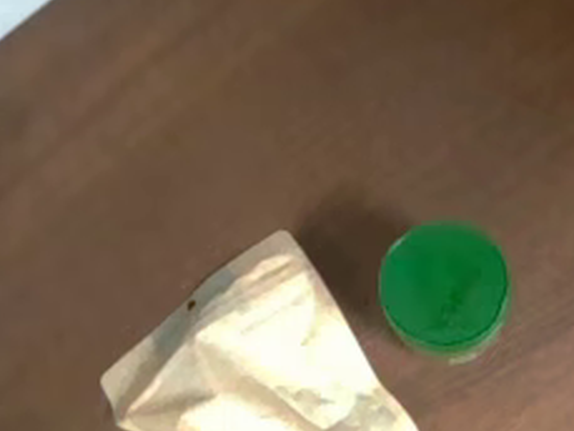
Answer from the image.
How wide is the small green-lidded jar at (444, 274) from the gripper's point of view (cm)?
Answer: 6.5 cm
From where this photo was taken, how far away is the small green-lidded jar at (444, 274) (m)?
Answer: 0.415 m
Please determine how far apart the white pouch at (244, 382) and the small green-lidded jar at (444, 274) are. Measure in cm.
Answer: 13.5 cm
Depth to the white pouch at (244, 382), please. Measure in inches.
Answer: 18.5 in
